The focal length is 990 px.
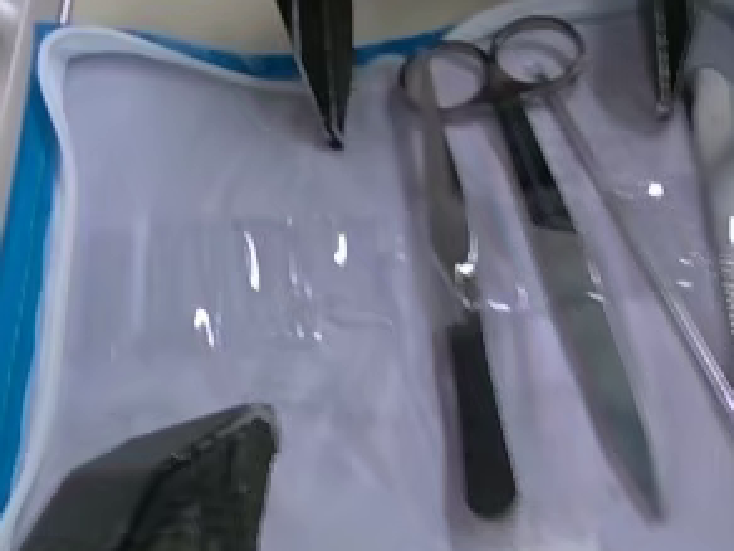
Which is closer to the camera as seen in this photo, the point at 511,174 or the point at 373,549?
the point at 373,549

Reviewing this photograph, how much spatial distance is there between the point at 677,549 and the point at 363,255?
3.36 inches

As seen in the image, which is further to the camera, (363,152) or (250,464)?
(363,152)

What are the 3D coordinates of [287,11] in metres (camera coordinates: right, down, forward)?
(-0.016, -0.056, 0.220)

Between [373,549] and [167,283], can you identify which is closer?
[373,549]

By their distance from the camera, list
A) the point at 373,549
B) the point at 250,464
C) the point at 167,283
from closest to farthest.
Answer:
the point at 250,464 < the point at 373,549 < the point at 167,283

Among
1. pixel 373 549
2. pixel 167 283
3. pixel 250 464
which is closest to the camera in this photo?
pixel 250 464

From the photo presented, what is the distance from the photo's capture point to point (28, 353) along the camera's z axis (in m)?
0.189

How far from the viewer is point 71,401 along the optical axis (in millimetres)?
181

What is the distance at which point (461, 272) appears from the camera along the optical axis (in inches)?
7.66

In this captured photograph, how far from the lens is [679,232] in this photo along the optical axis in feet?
0.627

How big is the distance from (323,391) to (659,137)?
3.59 inches

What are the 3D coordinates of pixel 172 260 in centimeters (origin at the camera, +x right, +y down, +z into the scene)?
(-3.7, -0.3, 20.3)

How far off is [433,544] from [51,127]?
0.122 meters

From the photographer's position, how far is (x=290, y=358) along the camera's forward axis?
0.612ft

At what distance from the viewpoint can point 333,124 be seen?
22.2 cm

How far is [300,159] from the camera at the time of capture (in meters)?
0.221

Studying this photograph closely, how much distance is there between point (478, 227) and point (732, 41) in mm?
80

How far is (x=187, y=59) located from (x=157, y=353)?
0.077 m

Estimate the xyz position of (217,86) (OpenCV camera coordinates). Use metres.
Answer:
(-0.033, -0.042, 0.233)

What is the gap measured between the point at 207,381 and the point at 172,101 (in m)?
0.075

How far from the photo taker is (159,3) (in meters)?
0.282

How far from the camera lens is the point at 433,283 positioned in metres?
0.194
